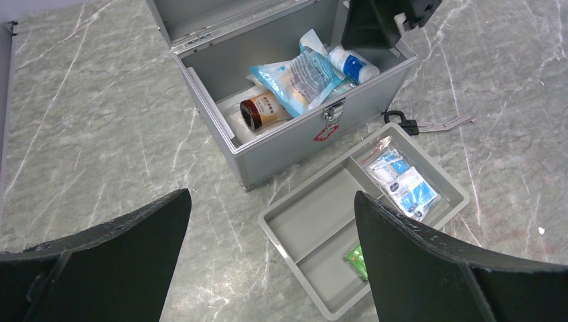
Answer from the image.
- From the jaws, how far left or right is the white bottle seen at (358,70)?
- 10.8 cm to the right
- For the next grasp on the small green packet seen at (353,259), shift left or shift right?
- right
- tcp to the small green packet seen at (353,259) along the approach axis, how far
- 4.8 cm
